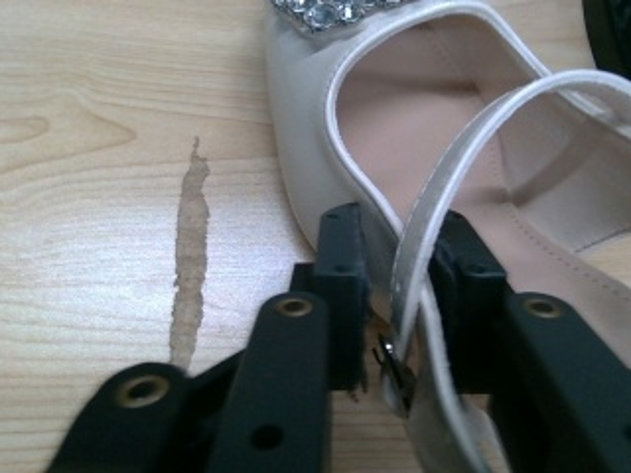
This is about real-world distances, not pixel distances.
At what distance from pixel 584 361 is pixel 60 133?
0.495 feet

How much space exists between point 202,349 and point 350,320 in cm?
6.4

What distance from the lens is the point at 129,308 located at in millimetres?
126

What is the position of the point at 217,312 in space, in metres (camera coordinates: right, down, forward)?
(-0.028, 0.022, 0.128)

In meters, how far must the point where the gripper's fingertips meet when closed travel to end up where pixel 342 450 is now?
0.060

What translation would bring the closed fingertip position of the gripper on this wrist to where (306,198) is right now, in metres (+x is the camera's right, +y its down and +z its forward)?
(-0.020, -0.012, 0.007)

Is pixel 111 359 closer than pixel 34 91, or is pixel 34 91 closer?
pixel 111 359

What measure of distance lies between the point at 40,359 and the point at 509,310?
119 millimetres

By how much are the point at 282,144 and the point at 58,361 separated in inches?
3.33

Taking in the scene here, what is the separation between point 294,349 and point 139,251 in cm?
8.5

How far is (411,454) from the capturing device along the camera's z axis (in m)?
0.122

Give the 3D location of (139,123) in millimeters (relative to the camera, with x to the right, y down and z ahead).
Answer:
(-57, -37, 143)

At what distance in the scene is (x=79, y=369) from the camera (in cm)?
12.0

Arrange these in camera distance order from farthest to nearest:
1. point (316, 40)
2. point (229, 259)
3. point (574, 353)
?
point (229, 259) > point (316, 40) > point (574, 353)

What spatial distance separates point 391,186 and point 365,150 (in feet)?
0.048

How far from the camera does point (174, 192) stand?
0.450 ft

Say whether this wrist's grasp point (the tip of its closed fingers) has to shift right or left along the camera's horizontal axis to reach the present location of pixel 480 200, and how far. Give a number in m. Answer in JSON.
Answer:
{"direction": "right", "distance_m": 0.034}

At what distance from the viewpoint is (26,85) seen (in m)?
0.142

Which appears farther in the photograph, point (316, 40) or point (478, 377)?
point (316, 40)

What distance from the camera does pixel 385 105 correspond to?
14.3 cm

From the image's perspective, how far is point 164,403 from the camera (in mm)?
57

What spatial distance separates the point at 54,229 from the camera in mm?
130

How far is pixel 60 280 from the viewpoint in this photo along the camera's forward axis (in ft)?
0.413

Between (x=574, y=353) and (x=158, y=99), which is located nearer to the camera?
(x=574, y=353)

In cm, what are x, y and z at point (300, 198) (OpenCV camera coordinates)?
(-0.4, -1.1, 12.0)

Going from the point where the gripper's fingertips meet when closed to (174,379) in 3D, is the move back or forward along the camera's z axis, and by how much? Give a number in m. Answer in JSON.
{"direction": "back", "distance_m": 0.049}

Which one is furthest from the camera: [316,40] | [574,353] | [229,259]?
[229,259]
